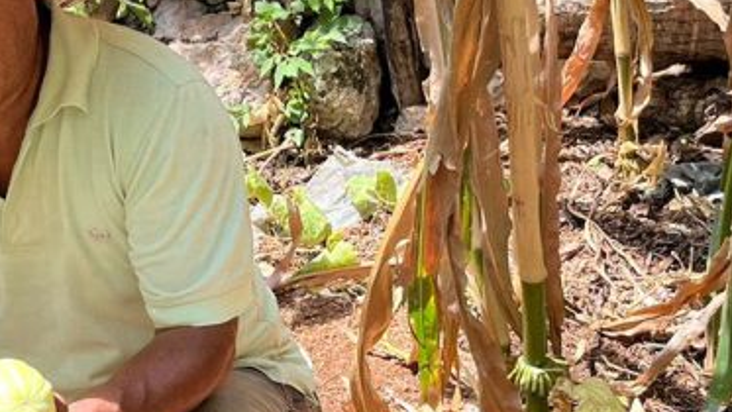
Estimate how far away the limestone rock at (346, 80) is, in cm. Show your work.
Edges: (354, 15), (341, 143)
True size: about 36.9 cm
Apparent size = sqrt((354 - 341)^2 + (143 - 15)^2) = 129 px
Focal length: about 1300 px
Depth = focal length * true size / apparent size = 1300 * 36.9 / 129 = 371.9 cm
